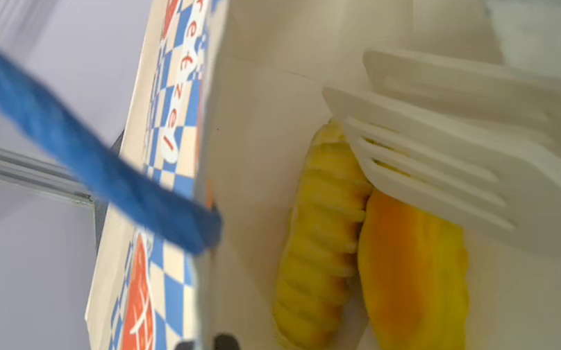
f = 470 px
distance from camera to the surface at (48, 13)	54.3 cm
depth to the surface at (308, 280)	26.1 cm
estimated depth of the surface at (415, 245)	23.1 cm
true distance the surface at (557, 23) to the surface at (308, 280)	19.1 cm
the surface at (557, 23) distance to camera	8.9 cm
